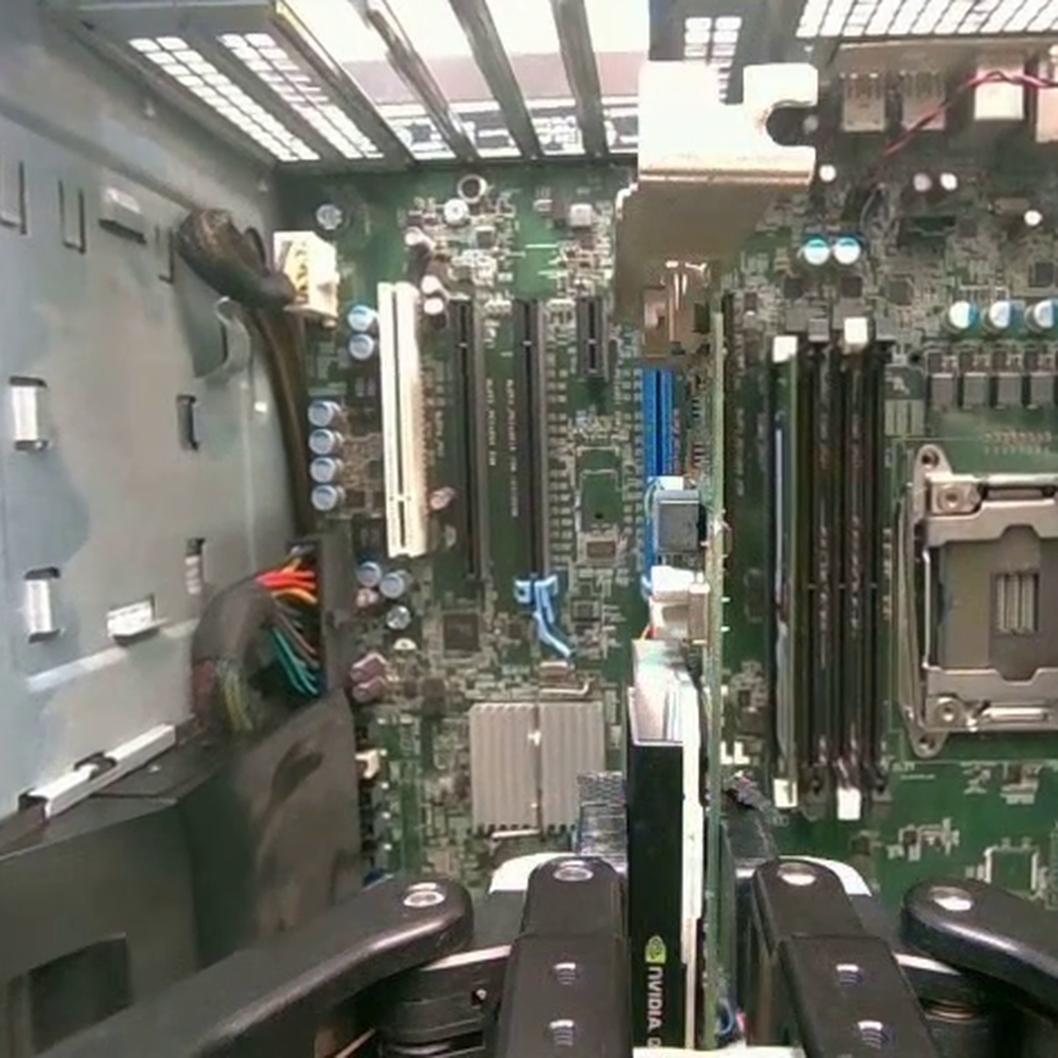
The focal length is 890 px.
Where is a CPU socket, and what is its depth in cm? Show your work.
Location: (1016, 569)
Edge pixels: (1014, 473), (1017, 732)
Size in pixels = sqrt((1017 - 1014)^2 + (732 - 473)^2) = 259 px
Physical size: about 8.4 cm
Distance = focal length * physical size / size in pixels = 890 * 8.4 / 259 = 28.9 cm
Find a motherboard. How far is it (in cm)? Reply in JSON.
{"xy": [980, 461], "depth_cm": 28.3}
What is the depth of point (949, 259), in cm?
27.9
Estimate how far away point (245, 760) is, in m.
0.210
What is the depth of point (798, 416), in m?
0.281
